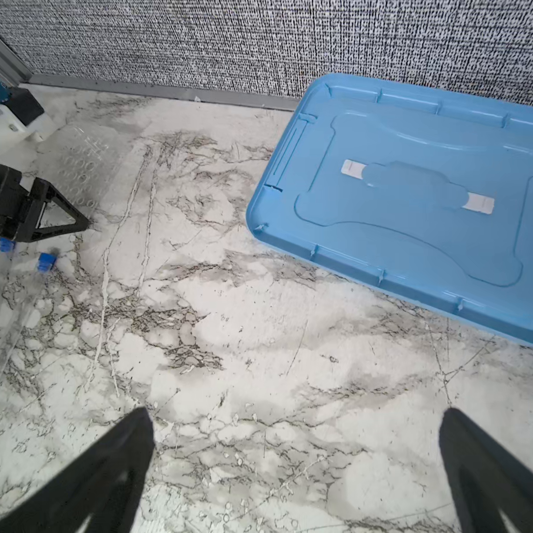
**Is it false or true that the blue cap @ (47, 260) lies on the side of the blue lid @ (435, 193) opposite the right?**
true

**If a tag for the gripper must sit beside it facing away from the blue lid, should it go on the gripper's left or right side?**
left

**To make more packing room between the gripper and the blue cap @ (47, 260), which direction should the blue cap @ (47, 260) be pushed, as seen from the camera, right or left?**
left

